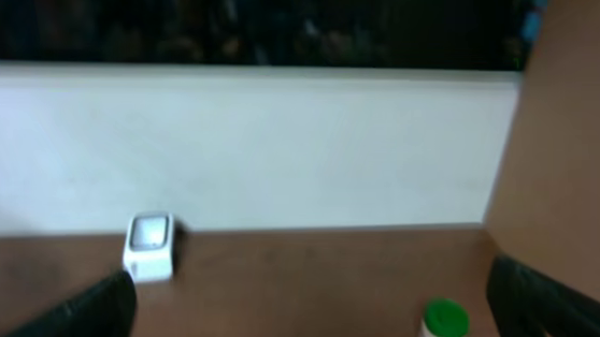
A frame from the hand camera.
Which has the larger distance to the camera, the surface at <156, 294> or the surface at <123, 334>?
The surface at <156, 294>
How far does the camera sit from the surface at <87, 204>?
Around 78.1 cm
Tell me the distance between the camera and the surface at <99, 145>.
Around 71.7 cm
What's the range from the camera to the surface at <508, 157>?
Around 79.5 cm
